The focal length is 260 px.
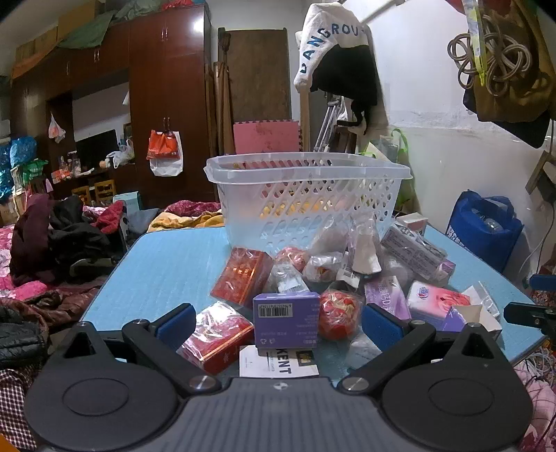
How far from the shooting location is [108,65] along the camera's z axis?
1659mm

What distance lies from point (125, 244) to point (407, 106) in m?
1.40

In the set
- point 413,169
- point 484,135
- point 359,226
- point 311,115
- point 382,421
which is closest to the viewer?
point 382,421

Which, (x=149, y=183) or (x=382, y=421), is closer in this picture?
(x=382, y=421)

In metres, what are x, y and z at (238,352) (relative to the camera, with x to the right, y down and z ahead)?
(-0.031, 0.083, 0.192)

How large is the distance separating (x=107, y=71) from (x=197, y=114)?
1154mm

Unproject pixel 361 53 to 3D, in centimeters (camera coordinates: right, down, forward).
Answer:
(46.9, -109.2, 110.1)

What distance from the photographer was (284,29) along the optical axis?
85.67 inches

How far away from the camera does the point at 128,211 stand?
2.20m

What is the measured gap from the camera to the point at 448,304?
0.699 feet

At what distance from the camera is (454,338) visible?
3.10 inches

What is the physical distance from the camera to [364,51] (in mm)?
1100

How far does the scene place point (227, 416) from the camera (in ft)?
0.16

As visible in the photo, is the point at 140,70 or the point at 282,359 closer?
the point at 282,359

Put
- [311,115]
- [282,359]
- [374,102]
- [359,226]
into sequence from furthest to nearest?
[311,115]
[374,102]
[359,226]
[282,359]

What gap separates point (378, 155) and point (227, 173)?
3.167 ft

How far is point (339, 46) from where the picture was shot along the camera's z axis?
1.05 m

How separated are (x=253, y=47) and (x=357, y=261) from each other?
3.03 m

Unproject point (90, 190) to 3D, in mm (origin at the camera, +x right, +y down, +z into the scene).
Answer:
(-1971, -599, 2155)

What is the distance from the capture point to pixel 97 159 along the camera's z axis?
88.04 inches

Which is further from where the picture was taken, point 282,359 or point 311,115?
point 311,115

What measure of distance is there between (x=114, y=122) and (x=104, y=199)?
0.95m

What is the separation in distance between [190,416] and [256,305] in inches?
5.60
